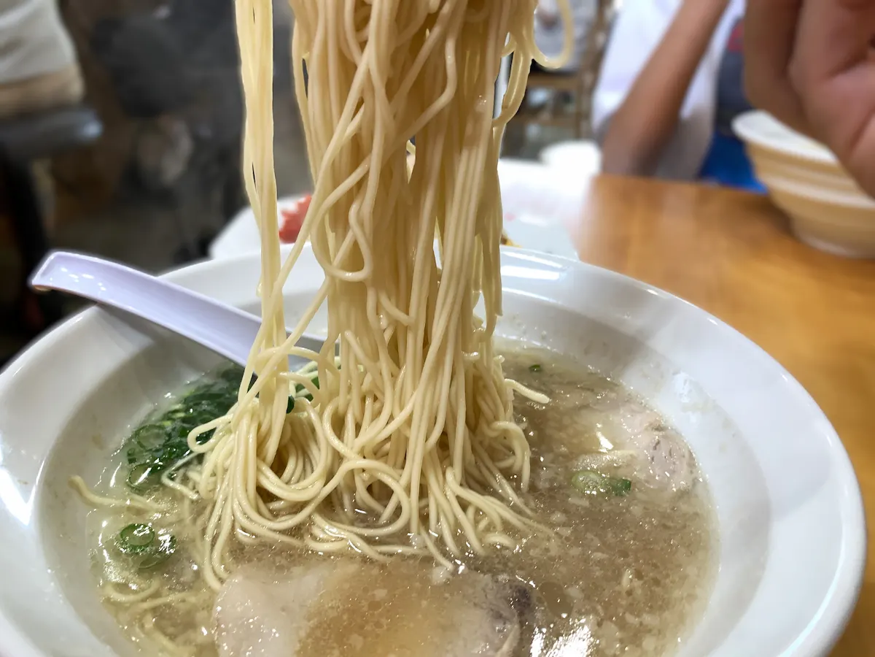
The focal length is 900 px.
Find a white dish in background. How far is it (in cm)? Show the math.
Pixel: (521, 204)
Edge pixels: (211, 244), (582, 201)
Size in the image = √((582 - 211)² + (244 - 201)²) = 373 px
Physical size ≈ 17.8 cm
Depth = focal length × physical size / size in the image = 900 × 17.8 / 373 = 42.9 cm
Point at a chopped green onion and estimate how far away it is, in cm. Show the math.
Pixel: (599, 483)
Edge pixels: (572, 479), (631, 489)
Size in the image = √((631 - 572)² + (489 - 479)²) = 60 px
Physical size ≈ 1.7 cm
Depth = focal length × physical size / size in the image = 900 × 1.7 / 60 = 25.5 cm
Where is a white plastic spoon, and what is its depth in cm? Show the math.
Pixel: (159, 304)
Edge pixels: (41, 264), (319, 349)
Size in the image = √((319 - 41)² + (349 - 264)²) = 291 px
Physical size ≈ 8.9 cm
Depth = focal length × physical size / size in the image = 900 × 8.9 / 291 = 27.5 cm
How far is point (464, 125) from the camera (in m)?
0.23
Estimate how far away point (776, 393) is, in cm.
24.3
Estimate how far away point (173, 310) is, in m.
0.27
